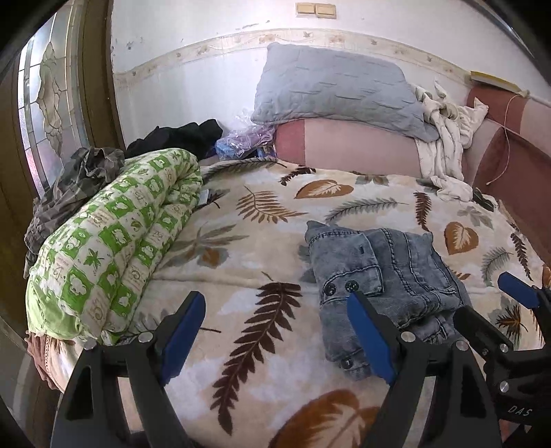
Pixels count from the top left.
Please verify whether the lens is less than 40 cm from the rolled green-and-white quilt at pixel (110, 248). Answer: Yes
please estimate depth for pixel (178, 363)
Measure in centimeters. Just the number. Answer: 7.0
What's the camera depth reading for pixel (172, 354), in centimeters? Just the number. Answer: 6.7
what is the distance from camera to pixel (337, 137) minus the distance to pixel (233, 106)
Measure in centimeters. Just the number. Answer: -20.3
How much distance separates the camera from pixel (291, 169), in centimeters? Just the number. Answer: 64.3
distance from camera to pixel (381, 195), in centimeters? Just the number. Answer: 53.0
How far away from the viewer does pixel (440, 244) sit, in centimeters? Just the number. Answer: 36.4
